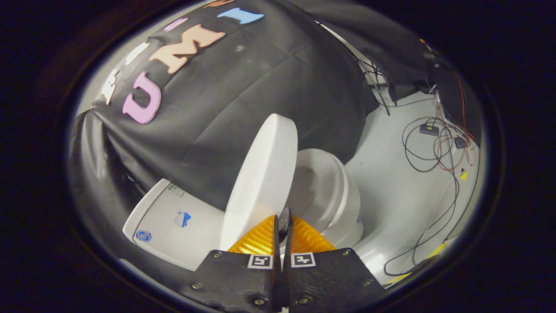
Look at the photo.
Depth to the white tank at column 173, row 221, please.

29.5 centimetres

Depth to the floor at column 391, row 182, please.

46.5 centimetres

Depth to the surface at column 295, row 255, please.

6.8 centimetres

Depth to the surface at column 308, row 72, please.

51.4 centimetres

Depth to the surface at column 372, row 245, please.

34.3 centimetres

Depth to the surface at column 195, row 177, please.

68.1 centimetres

